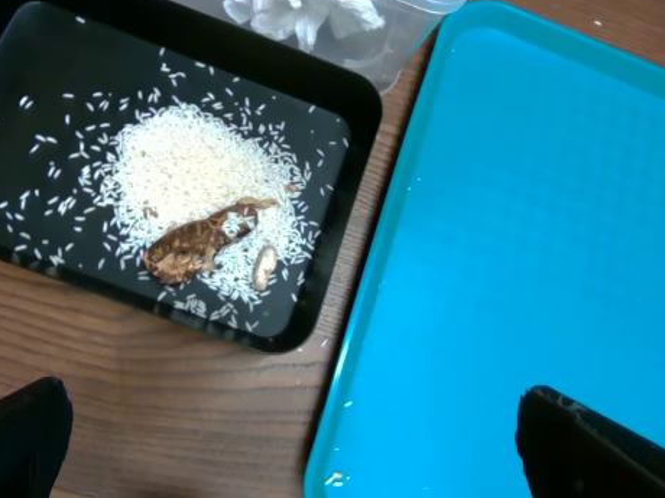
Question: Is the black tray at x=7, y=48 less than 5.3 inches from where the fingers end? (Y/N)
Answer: N.

